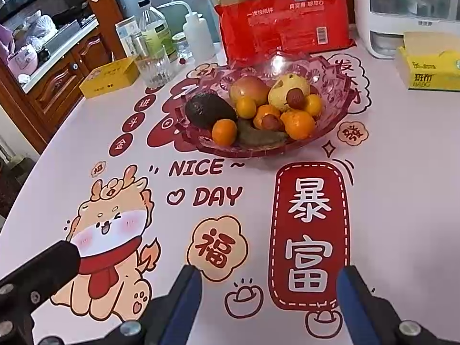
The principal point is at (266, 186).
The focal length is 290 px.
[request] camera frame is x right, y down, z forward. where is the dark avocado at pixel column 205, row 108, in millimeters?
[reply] (-92, -126, 404)
